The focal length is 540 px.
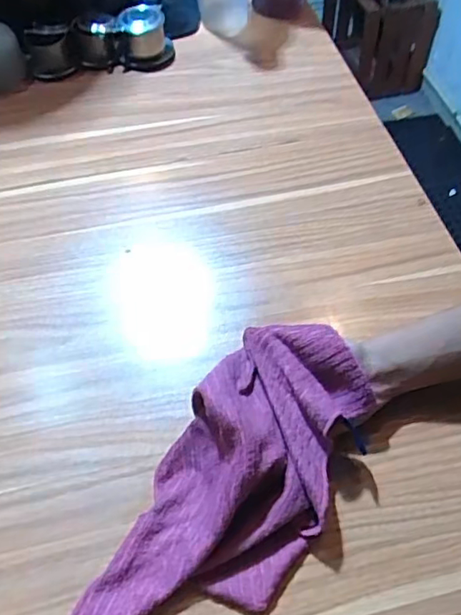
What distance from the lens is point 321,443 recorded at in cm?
46.1

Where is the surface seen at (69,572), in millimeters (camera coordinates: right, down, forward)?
(-130, 214, 451)

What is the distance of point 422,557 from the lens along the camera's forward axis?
0.44 metres

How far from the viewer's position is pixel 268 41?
2.882ft

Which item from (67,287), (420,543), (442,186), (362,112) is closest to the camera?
(420,543)

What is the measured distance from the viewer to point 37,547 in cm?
46.3

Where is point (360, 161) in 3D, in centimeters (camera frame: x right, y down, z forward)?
(17.5, -19.6, 70.6)

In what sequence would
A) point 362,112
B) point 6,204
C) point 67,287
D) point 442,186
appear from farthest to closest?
point 442,186 > point 362,112 > point 6,204 > point 67,287

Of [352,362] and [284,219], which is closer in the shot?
[352,362]

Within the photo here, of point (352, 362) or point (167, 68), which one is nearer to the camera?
point (352, 362)

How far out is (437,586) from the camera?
432mm

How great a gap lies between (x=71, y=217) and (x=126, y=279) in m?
0.12

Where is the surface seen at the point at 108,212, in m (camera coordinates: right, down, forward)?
(-0.153, -0.121, 0.672)

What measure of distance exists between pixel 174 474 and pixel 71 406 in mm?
126

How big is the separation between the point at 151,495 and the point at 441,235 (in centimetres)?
42.9

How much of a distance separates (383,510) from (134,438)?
230 millimetres

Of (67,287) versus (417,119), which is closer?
(67,287)

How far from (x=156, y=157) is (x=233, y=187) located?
12.1 cm

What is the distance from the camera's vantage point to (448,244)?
0.62m

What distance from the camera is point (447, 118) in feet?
7.53

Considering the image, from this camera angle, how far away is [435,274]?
0.59 meters

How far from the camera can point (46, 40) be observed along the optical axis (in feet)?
2.64

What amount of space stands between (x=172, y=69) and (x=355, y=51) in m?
1.70
